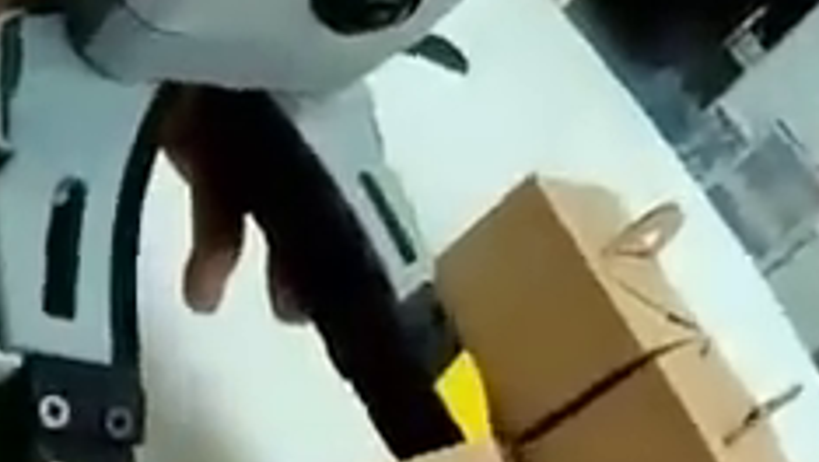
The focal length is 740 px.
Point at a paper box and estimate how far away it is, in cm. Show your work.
Position in the image: (558, 295)
Opposite edges: (514, 192), (616, 372)
Apparent size = sqrt((616 - 514)^2 + (372 - 192)^2) = 207 px
Real size ≈ 9.3 cm
Distance from the camera = focal length * real size / apparent size = 740 * 9.3 / 207 = 33.2 cm
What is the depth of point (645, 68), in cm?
503.1
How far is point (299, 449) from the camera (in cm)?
24.7
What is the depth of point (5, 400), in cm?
11.1
